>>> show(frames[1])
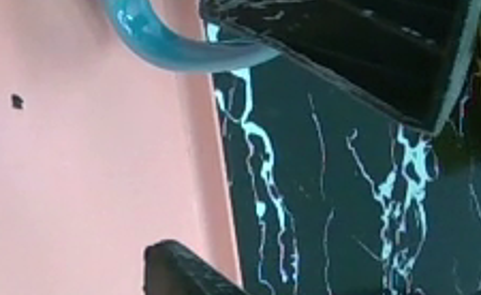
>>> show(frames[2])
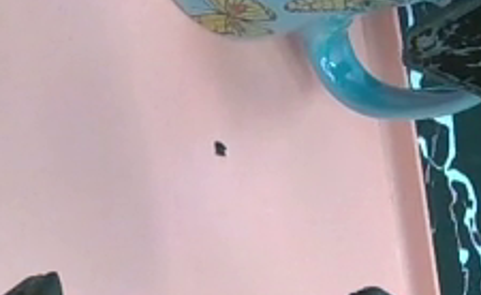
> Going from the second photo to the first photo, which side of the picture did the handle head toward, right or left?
left
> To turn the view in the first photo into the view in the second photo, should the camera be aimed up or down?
up
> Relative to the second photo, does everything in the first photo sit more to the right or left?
left
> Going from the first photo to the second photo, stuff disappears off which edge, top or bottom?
bottom
